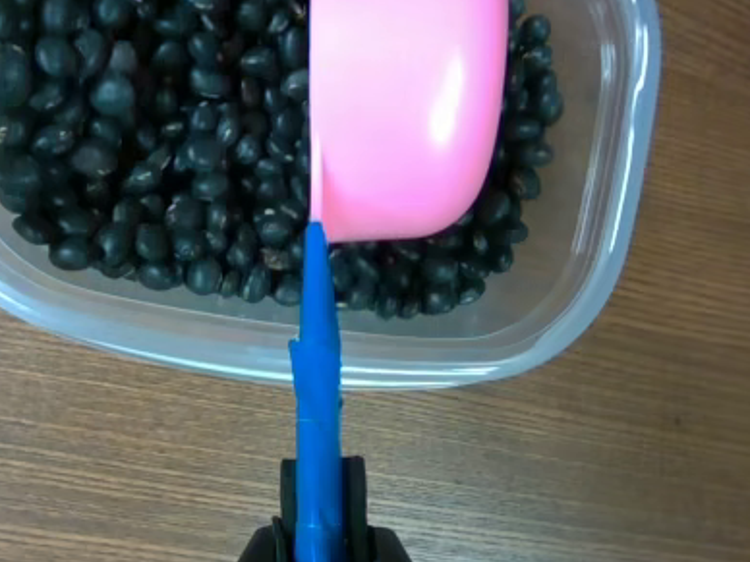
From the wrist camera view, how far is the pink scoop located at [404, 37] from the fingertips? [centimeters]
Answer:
roughly 9cm
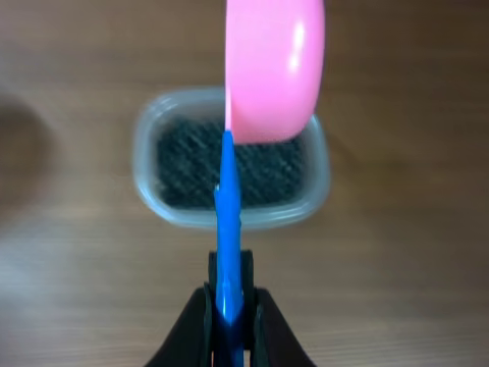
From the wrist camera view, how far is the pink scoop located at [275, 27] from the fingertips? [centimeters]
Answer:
roughly 9cm
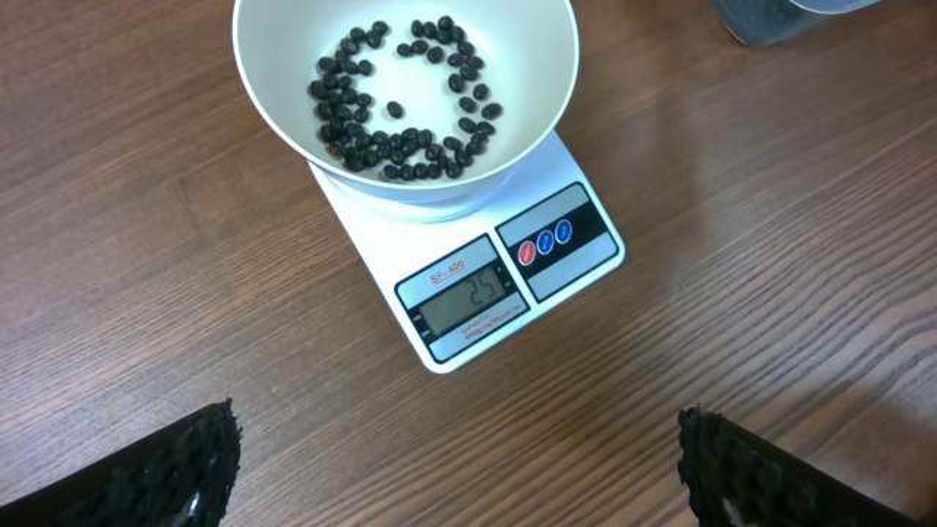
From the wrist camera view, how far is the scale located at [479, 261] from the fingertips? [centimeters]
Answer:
roughly 20cm
